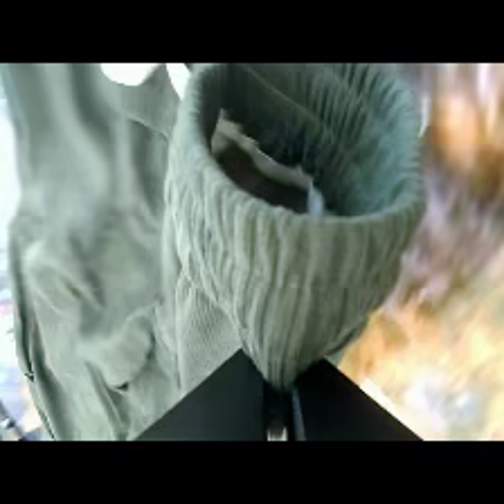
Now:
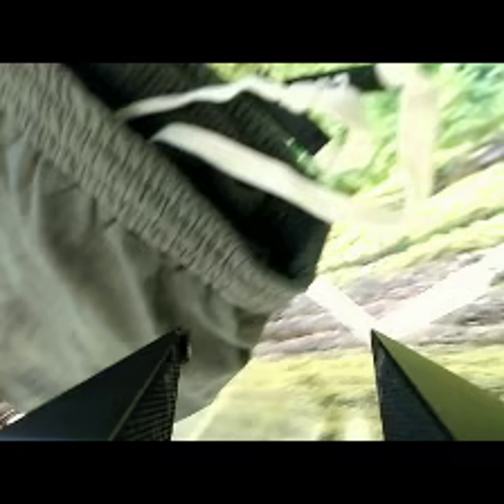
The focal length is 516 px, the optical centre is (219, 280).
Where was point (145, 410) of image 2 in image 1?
on the gripper
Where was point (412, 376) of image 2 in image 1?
on the gripper
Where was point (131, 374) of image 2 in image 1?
on the gripper
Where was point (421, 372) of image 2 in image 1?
on the gripper
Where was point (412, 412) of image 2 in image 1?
on the gripper
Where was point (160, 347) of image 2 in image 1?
on the gripper
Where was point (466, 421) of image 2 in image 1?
on the gripper
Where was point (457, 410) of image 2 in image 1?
on the gripper
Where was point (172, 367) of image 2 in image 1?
on the gripper
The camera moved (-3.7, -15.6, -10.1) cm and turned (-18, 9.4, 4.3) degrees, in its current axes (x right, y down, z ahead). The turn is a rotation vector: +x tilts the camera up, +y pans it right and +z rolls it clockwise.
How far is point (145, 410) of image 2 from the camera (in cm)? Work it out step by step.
Same point in image 1: it moves with the camera, so can't triangulate
Depth ≈ 13.0 cm
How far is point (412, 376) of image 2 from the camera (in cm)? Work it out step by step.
Same point in image 1: it moves with the camera, so can't triangulate
Depth ≈ 12.9 cm
